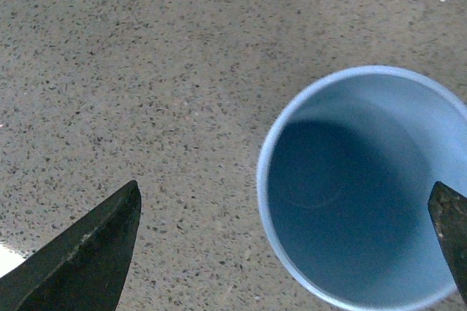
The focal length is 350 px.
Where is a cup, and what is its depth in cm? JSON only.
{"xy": [355, 154], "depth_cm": 20.7}
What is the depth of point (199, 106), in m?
0.211
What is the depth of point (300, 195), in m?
0.205
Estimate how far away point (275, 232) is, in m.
0.106
